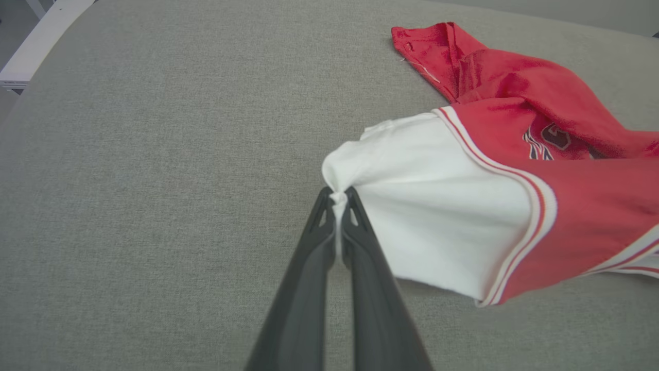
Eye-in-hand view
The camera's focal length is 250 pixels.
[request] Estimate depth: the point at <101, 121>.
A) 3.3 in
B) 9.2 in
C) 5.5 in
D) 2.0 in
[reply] B)
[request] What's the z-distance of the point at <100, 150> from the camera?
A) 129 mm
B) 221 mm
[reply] B)
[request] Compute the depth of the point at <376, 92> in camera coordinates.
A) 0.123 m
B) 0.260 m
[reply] B)
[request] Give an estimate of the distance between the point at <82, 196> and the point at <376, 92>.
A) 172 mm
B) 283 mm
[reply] B)
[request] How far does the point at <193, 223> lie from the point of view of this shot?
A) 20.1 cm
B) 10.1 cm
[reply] A)
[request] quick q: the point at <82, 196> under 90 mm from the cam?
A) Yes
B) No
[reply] B)
